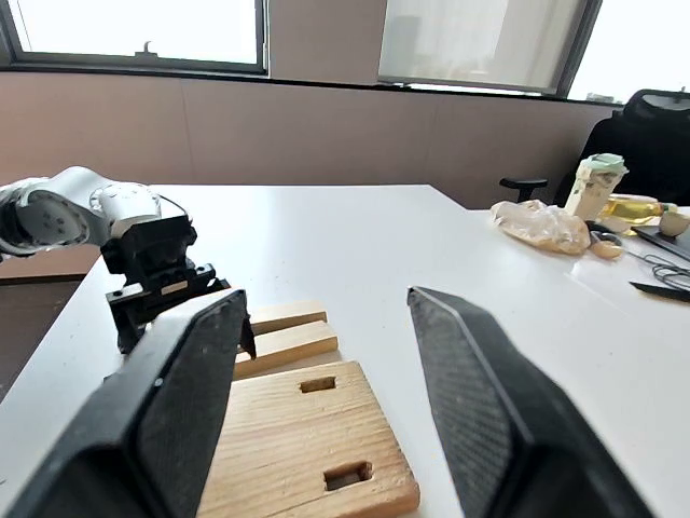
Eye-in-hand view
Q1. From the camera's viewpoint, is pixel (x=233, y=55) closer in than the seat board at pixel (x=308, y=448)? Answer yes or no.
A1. No.

